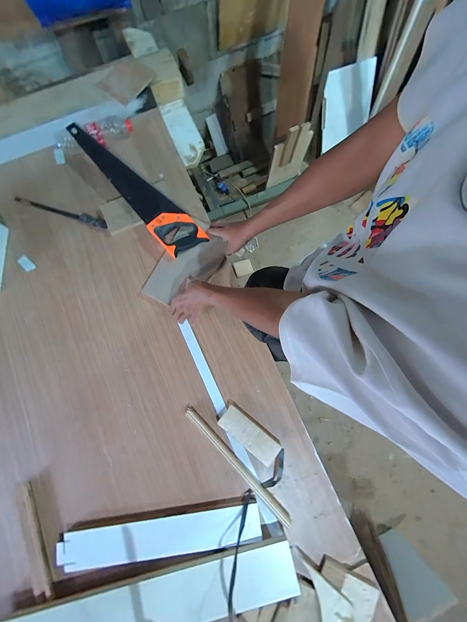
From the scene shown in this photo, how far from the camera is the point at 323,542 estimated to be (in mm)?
570

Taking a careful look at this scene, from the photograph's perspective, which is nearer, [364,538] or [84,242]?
[84,242]

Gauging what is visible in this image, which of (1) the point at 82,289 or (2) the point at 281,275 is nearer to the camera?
(2) the point at 281,275

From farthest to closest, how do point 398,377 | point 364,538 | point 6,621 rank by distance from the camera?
point 364,538 > point 6,621 > point 398,377

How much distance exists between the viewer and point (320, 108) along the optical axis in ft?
4.233

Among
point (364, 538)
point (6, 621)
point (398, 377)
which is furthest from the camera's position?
point (364, 538)

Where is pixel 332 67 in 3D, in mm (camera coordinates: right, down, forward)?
(503, -1239, 1207)

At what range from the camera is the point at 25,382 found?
63.8 centimetres

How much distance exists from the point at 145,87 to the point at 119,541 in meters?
1.217

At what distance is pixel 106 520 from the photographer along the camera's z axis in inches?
22.43

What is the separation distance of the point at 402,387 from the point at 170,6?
1.422 metres

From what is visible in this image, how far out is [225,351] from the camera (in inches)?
25.55

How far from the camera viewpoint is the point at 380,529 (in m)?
1.181

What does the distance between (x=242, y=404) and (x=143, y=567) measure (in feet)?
1.355

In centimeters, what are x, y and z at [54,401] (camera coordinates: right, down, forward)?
(-48.3, 24.3, 63.9)

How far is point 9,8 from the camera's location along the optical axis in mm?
627

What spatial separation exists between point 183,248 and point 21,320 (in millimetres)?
486

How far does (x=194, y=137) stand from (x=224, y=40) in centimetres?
70.9

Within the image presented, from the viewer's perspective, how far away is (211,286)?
1.675 feet

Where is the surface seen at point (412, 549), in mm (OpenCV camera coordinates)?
(832, 1105, 1101)

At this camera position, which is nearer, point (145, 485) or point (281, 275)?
point (281, 275)

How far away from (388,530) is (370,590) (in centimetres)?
89.8

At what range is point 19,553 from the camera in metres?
0.569
